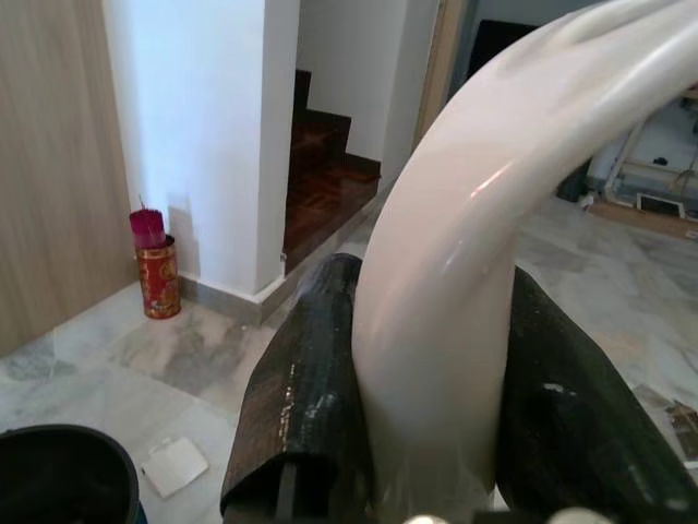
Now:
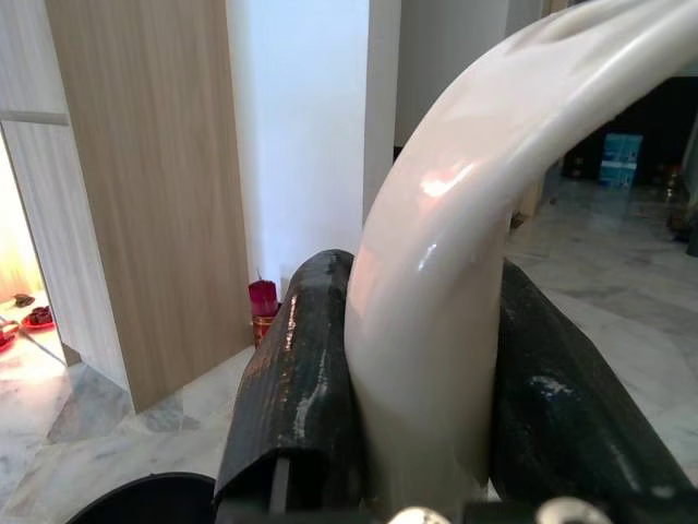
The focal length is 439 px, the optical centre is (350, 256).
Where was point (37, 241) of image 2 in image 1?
out of view
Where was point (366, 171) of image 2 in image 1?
[266, 91]
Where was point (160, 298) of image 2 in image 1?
[15, 228]
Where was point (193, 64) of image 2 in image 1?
out of view
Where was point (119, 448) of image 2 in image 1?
out of view
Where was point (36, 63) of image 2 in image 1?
out of view
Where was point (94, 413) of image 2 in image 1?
out of view
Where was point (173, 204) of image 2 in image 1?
[25, 113]
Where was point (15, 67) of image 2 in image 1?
out of view
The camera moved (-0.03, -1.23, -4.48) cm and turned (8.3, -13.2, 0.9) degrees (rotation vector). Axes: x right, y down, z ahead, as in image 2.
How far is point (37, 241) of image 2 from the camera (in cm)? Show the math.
Same point in image 1: out of view, so can't triangulate
Depth ~ 117.1 cm
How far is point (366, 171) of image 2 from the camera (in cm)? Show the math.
Same point in image 1: (266, 91)
Lens distortion: small
Corrected for the turn = (266, 91) rotated by (-8.3, 13.2, -0.9) degrees = (368, 163)
Disparity in y = 163 - 171 = -8 px, too small to triangulate
Depth ~ 105.3 cm
